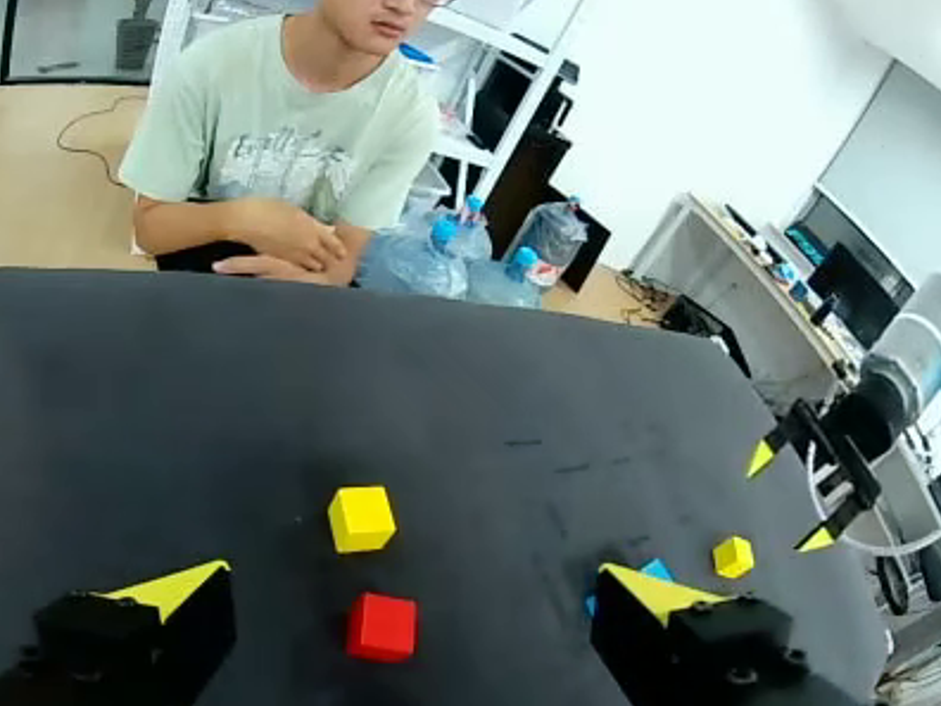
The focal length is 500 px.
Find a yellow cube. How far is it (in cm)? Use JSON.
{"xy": [360, 514], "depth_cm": 28.5}
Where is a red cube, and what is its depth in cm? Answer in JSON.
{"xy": [381, 626], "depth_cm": 24.4}
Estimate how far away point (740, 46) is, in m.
1.819
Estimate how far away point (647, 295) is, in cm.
286.6
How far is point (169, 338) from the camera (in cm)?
34.8
